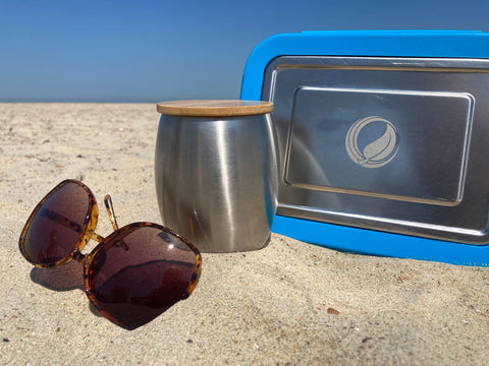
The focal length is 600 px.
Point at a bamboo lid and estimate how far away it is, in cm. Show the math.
Position in the image: (214, 108)
Edge pixels: (156, 108), (272, 108)
Apparent size = 272 − 156 = 116 px
Actual size ≈ 8.0 cm
Distance from the camera = focal length × actual size ÷ apparent size = 600 × 8.0 ÷ 116 = 41.4 cm
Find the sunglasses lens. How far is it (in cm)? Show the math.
Position in the image: (141, 273)
Edge pixels: (93, 303), (187, 245)
Apparent size = √((187 − 93)² + (303 − 245)²) = 110 px
Actual size ≈ 7.5 cm
Distance from the camera = focal length × actual size ÷ apparent size = 600 × 7.5 ÷ 110 = 40.9 cm
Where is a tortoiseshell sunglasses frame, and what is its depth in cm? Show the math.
Position in the image: (98, 238)
Edge pixels: (26, 222), (200, 262)
Apparent size = √((200 − 26)² + (262 − 222)²) = 179 px
Actual size ≈ 12.4 cm
Distance from the camera = focal length × actual size ÷ apparent size = 600 × 12.4 ÷ 179 = 41.6 cm
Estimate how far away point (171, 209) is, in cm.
44.0
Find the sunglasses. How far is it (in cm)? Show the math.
Position in the image: (116, 258)
Edge pixels: (31, 214), (187, 295)
Apparent size = √((187 − 31)² + (295 − 214)²) = 176 px
Actual size ≈ 12.0 cm
Distance from the camera = focal length × actual size ÷ apparent size = 600 × 12.0 ÷ 176 = 40.9 cm
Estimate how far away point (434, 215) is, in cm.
46.0
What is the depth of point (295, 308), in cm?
38.6
